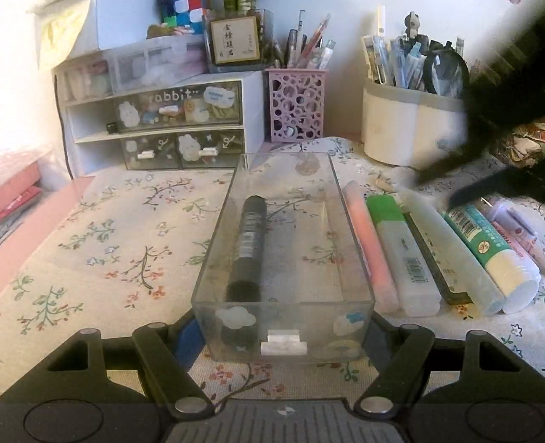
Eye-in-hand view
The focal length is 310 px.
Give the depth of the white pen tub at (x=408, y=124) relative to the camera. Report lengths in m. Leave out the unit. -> 0.292
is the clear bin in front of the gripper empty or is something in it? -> it's not empty, there's a single dark cylindrical item lying inside.
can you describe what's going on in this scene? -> a black gripper is at the bottom of the view, facing a clear plastic bin on a table with a flowery cover. markers and other stationery lie to the right, with a small drawer unit and holders full of pens and tools at the back. something blurry and dark is close to the camera on the right.
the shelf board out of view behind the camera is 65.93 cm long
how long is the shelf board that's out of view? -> 65.93 cm
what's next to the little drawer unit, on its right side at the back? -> a pinkish lattice-style holder with pens and brushes in it stands right beside the drawer unit.
